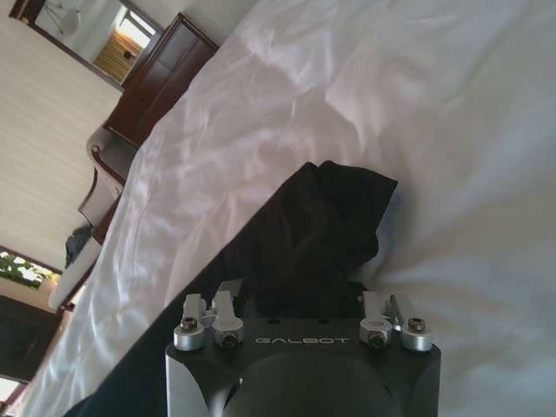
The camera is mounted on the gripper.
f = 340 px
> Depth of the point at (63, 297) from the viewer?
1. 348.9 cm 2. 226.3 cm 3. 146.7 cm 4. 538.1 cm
1
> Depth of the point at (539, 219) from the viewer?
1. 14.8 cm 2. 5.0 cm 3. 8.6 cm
1
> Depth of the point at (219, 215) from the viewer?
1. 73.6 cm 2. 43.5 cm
2
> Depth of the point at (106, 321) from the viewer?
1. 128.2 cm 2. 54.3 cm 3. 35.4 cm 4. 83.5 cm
2
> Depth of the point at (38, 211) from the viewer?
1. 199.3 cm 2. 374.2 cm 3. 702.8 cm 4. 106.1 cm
2
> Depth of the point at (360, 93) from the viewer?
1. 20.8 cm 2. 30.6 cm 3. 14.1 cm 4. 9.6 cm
2
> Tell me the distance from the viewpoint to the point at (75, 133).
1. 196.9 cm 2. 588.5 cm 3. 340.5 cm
3
